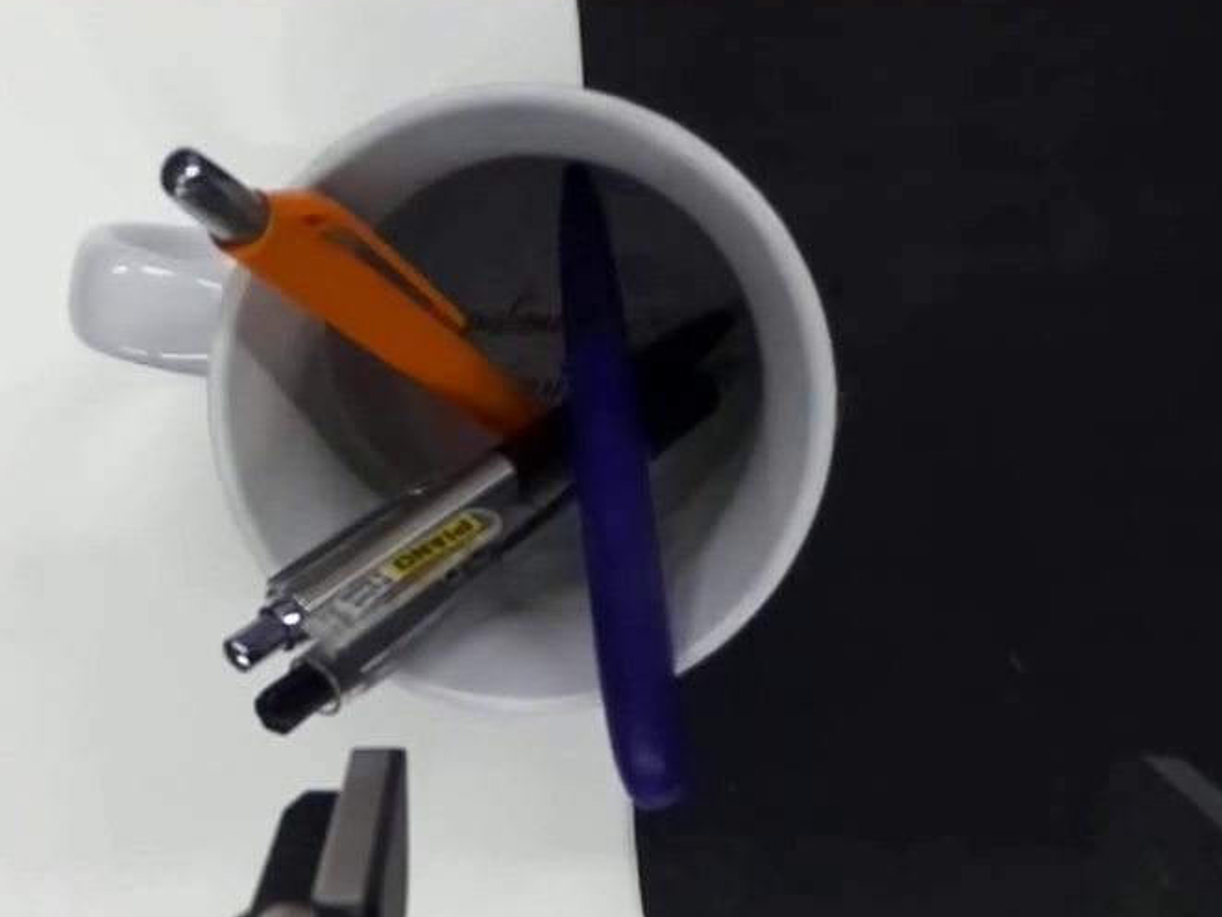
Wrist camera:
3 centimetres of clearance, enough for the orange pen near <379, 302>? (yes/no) yes
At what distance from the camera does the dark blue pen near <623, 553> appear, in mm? 184 millimetres
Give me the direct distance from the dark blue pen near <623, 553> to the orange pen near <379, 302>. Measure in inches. 2.0 inches
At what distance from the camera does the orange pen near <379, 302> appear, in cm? 18.1 centimetres
